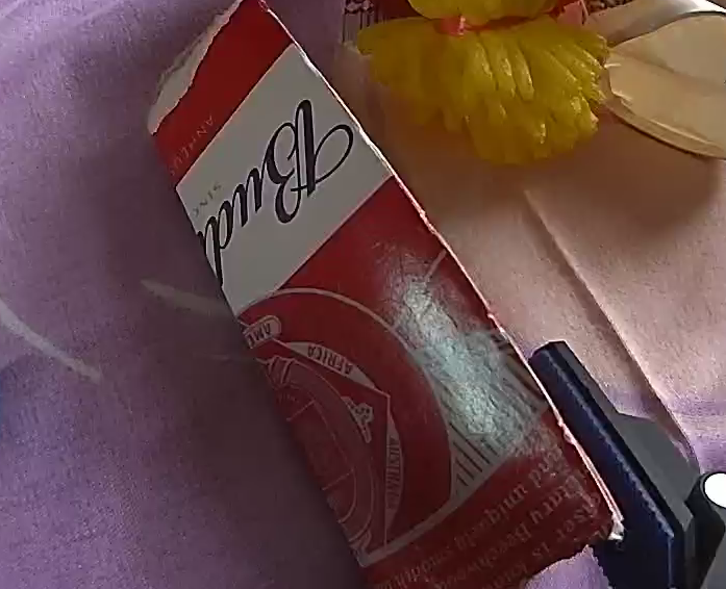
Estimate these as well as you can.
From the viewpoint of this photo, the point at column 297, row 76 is 100 mm away.
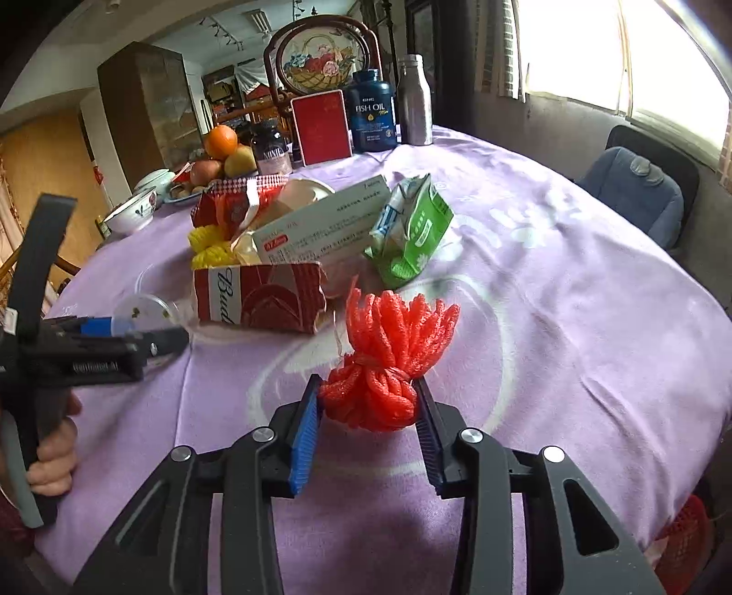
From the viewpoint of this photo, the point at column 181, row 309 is 212 mm away.
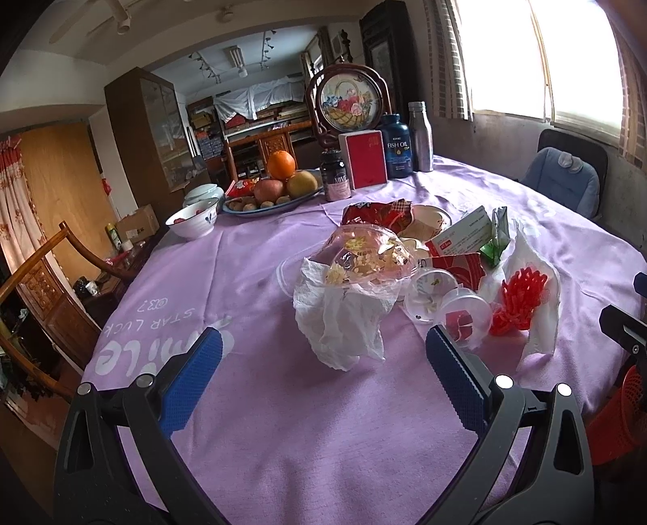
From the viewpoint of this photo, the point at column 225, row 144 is 1220 mm away.
